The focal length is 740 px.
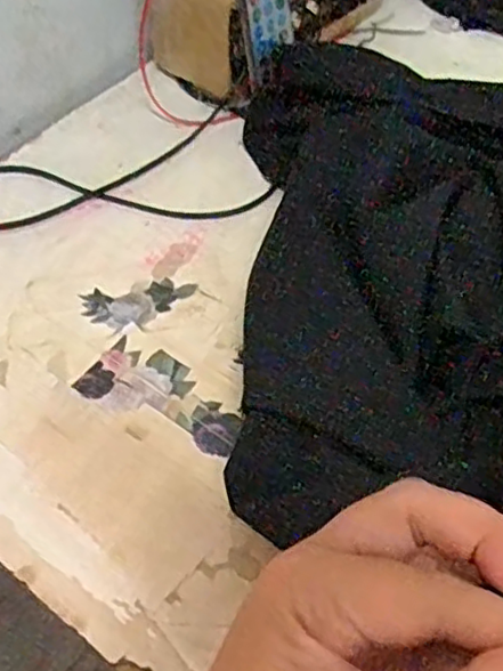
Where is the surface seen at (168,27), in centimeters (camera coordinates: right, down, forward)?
(-5.5, -20.5, 49.7)

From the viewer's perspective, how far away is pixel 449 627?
0.175m

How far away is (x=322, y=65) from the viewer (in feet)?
1.536

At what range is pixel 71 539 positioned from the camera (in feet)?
1.124

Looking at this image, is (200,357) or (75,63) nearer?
(200,357)

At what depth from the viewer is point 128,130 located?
495mm

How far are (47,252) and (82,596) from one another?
204 millimetres

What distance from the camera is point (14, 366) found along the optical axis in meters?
0.396

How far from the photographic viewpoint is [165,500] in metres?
0.350

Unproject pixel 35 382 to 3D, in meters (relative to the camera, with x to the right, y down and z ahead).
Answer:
(-0.112, 0.025, 0.390)

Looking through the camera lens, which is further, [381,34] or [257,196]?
[381,34]

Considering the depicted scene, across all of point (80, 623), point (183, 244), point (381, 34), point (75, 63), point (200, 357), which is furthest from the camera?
point (381, 34)

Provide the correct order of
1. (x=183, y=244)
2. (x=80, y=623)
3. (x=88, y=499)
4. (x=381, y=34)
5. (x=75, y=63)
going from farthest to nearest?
(x=381, y=34)
(x=75, y=63)
(x=183, y=244)
(x=88, y=499)
(x=80, y=623)

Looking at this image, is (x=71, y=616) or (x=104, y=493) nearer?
(x=71, y=616)

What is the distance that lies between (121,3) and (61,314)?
23.2cm

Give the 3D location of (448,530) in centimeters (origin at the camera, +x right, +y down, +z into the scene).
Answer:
(5.3, 5.2, 19.4)

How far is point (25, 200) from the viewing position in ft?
1.527

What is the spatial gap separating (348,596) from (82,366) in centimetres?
24.2

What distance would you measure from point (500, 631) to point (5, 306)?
325 mm

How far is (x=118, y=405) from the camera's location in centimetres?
38.0

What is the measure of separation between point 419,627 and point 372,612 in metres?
0.012

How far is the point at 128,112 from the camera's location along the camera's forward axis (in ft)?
1.664

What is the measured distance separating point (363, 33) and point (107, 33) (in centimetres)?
18.8
